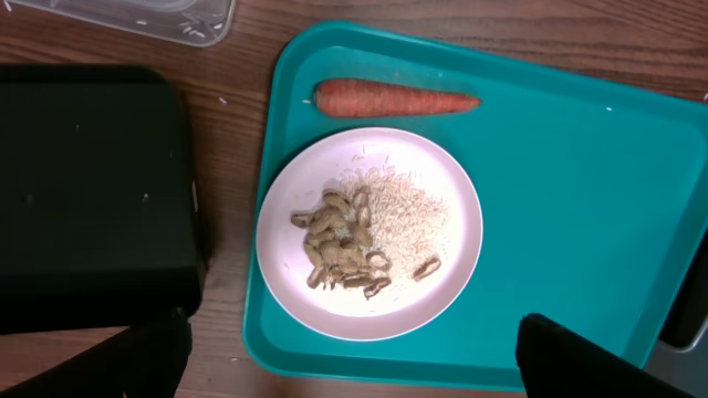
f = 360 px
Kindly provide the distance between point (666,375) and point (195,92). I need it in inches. 20.3 inches
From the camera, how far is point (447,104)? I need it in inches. 10.8 inches
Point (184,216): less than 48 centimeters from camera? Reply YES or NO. YES
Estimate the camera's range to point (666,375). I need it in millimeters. 361 millimeters
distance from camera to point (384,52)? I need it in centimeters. 27.3 centimeters
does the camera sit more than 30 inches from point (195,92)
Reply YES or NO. NO
